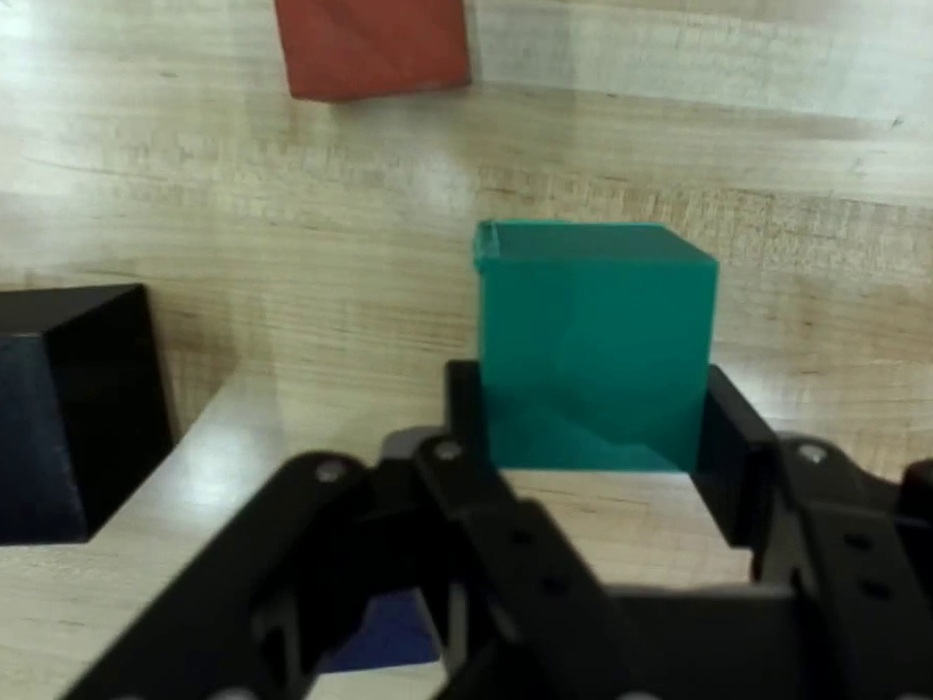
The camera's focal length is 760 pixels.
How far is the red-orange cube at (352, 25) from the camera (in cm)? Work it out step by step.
True size ≈ 4.7 cm
Endpoints: (278, 33), (464, 14)
Size in the image = √((464 - 278)² + (33 - 14)²) = 187 px
Distance from the camera = focal length · true size / size in the image = 760 · 4.7 / 187 = 19.1 cm
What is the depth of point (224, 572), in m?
0.09
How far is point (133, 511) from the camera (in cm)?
30.0
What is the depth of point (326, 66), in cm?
19.6
